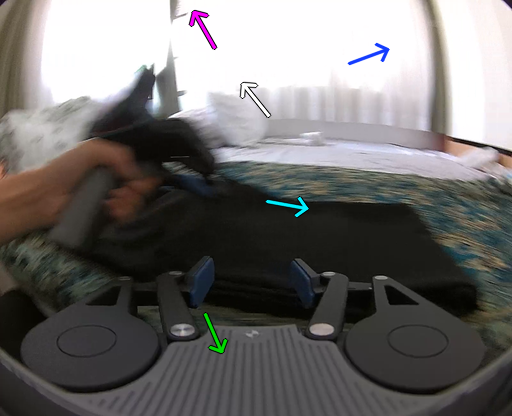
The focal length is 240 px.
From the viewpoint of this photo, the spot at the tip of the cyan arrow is 0.349 m away.
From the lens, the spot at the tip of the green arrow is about 0.049 m away.
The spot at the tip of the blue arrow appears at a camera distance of 1.325 m.
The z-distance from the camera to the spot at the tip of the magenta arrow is 1.575 m.
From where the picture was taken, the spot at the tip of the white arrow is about 1.715 m away.
